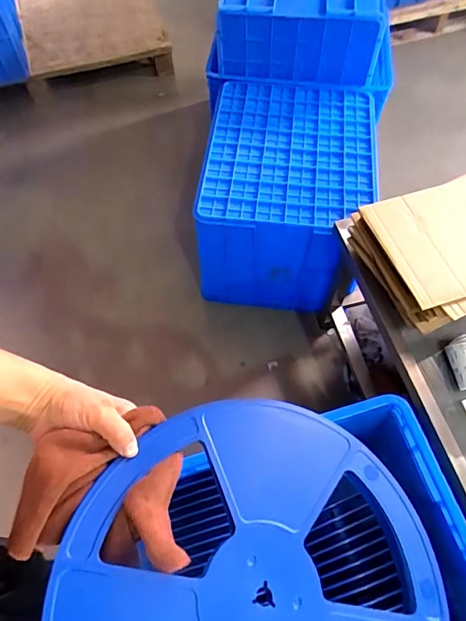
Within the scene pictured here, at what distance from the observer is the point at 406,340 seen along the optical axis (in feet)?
2.943

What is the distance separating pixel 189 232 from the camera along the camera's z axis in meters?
1.641

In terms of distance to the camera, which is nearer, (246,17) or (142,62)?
(246,17)

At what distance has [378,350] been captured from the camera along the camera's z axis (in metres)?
1.219

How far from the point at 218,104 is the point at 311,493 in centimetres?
113.2

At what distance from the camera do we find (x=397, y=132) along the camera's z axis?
4.928ft

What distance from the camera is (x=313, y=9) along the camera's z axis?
3.949 ft

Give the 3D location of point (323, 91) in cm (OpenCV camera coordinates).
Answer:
(27.2, -65.7, 133.8)

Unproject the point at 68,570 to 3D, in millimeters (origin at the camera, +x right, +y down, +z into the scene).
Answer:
(-124, 195, 335)

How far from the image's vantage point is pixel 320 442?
1.417 ft

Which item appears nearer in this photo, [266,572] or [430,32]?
[266,572]

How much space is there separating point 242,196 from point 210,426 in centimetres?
82.0

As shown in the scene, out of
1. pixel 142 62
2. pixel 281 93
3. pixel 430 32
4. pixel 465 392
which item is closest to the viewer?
pixel 465 392

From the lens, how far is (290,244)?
3.882 feet

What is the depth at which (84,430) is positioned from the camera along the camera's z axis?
0.388 meters

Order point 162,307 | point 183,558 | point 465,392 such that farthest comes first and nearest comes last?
1. point 162,307
2. point 465,392
3. point 183,558

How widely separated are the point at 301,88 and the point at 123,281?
2.817 feet

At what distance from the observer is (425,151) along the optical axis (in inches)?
61.51

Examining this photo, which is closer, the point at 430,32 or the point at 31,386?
the point at 31,386

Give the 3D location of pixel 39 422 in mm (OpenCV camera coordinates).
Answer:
(-173, 101, 399)

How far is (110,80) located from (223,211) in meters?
1.154

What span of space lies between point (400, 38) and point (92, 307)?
1.832m

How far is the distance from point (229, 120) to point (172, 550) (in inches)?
45.66
